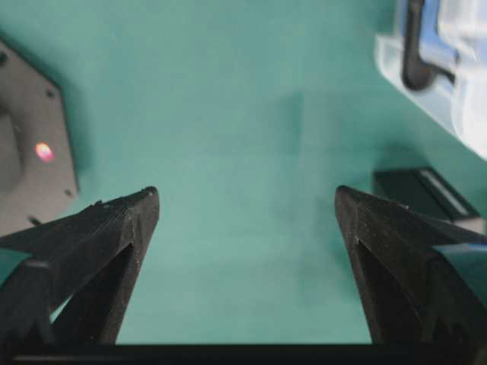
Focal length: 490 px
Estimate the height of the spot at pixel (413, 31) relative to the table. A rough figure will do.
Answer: 4 in
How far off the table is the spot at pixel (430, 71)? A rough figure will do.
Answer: 4 in
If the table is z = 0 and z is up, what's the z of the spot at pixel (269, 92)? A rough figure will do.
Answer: 0 in
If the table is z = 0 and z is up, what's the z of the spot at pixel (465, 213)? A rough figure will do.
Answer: 3 in
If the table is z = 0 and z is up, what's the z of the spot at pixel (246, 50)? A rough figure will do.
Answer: 0 in
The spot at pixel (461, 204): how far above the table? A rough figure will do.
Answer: 3 in
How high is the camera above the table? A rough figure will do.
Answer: 14 in
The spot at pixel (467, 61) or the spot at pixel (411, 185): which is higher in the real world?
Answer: the spot at pixel (467, 61)
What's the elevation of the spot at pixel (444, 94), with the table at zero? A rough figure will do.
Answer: 5 in
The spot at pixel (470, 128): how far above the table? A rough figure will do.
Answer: 6 in
